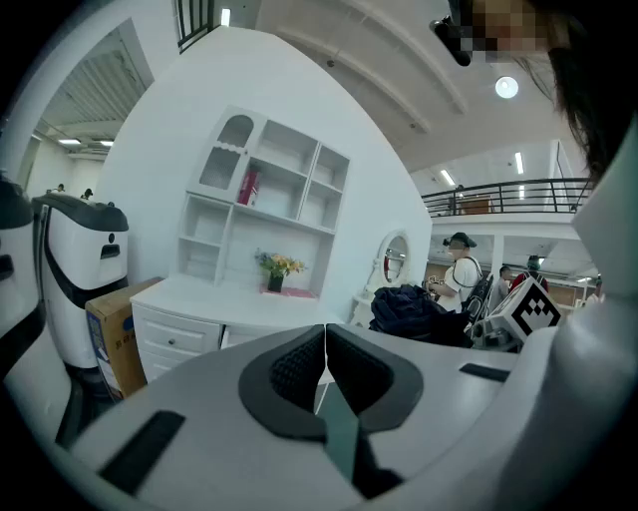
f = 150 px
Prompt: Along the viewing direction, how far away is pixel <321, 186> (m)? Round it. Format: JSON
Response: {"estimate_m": 1.05}

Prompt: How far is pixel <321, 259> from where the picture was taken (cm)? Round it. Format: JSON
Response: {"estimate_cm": 121}

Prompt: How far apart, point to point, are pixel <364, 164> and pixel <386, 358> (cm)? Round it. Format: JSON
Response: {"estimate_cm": 179}

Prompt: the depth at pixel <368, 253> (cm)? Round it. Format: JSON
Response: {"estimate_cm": 160}

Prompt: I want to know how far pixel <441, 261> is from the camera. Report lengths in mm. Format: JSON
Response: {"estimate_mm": 5099}

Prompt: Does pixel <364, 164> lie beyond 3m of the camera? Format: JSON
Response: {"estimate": false}

